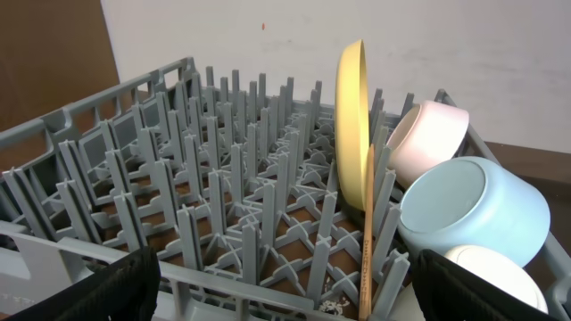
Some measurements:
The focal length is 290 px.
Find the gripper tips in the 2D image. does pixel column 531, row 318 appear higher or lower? In the 2D image, pixel column 531, row 318 appears lower than the gripper tips.
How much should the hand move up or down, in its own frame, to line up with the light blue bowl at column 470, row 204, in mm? Shift 54mm down.
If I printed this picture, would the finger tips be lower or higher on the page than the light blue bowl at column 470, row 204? In the picture, the finger tips appear lower than the light blue bowl at column 470, row 204.
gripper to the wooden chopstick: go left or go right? Going by the photo, right.
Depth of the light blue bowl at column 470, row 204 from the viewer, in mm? Maybe 220mm.
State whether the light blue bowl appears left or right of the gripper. Right, that's it.
